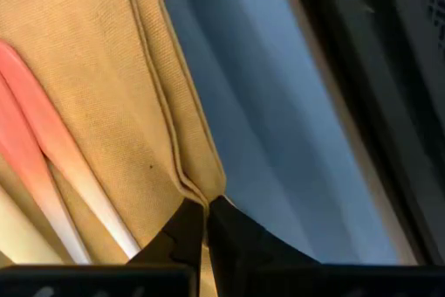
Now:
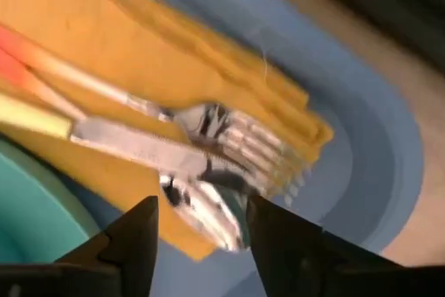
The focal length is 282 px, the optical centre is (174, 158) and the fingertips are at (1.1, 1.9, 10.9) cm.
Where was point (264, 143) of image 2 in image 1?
out of view
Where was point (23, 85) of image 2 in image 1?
[30, 181]
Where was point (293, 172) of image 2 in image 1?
out of view
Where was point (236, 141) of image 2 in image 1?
out of view
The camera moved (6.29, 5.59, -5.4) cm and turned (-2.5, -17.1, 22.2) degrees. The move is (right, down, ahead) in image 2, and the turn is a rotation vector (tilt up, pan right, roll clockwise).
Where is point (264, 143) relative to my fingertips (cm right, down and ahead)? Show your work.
Match in image 1: out of view, so can't triangulate
Depth by eye ≈ 12.7 cm
Right of the camera = (x - centre x) · depth / focal length = (264 - 174) · 12.7 / 282 = 4.1 cm
Down from the camera = (y - centre y) · depth / focal length = (143 - 158) · 12.7 / 282 = -0.7 cm
From the fingertips = (right, down, depth) - fingertips = (4.1, -0.7, 12.7) - (1.1, 1.9, 10.9) = (3.0, -2.6, 1.8) cm
If I closed now, would that point be between the fingertips? no
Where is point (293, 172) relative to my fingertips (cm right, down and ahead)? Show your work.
Match in image 1: out of view, so can't triangulate
Depth by eye ≈ 12.8 cm
Right of the camera = (x - centre x) · depth / focal length = (293 - 174) · 12.8 / 282 = 5.4 cm
Down from the camera = (y - centre y) · depth / focal length = (172 - 158) · 12.8 / 282 = 0.6 cm
From the fingertips = (right, down, depth) - fingertips = (5.4, 0.6, 12.8) - (1.1, 1.9, 10.9) = (4.3, -1.3, 1.9) cm
If I closed now, would that point be between the fingertips? no
